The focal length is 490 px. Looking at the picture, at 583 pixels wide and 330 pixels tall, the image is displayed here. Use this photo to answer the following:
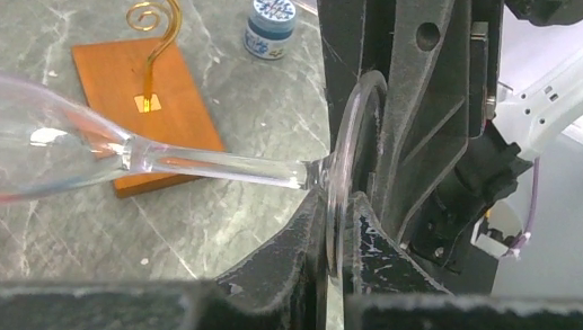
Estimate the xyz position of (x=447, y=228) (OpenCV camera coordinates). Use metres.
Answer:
(0.188, 0.076, 0.571)

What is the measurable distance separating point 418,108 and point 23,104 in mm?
135

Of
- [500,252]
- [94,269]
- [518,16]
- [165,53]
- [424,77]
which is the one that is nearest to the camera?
[424,77]

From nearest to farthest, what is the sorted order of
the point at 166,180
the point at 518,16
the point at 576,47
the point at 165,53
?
the point at 518,16 → the point at 166,180 → the point at 165,53 → the point at 576,47

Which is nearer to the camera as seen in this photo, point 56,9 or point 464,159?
point 464,159

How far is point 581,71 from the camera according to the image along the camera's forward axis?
0.44m

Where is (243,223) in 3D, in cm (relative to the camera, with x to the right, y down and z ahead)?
(-5.0, 6.4, 55.1)

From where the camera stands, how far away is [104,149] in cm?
17.2

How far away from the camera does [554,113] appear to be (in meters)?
0.46

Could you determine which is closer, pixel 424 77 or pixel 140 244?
pixel 424 77

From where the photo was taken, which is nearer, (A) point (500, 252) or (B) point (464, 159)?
(B) point (464, 159)

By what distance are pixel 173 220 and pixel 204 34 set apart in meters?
0.30

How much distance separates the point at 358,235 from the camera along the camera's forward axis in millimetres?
105

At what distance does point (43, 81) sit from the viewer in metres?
0.60

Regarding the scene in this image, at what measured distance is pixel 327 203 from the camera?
0.426 feet

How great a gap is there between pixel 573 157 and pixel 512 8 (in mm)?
582

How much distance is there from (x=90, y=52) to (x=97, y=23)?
0.08 metres

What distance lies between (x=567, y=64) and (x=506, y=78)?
345mm

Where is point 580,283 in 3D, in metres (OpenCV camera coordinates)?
(0.377, 0.156, 0.595)

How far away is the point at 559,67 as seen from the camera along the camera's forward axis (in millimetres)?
464

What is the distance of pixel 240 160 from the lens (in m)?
0.16

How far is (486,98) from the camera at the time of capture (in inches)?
7.68

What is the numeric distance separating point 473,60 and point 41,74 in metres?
0.56
